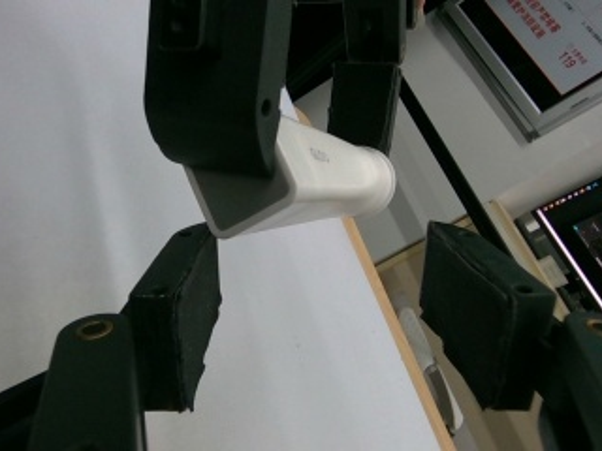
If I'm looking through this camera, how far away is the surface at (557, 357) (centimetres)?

approximately 6.5 cm

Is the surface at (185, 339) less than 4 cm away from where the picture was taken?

no

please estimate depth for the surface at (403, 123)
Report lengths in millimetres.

approximately 1502 mm

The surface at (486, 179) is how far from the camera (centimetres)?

approximately 134.9 cm

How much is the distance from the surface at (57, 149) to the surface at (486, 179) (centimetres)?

approximately 135.8 cm

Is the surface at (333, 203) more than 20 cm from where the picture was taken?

no

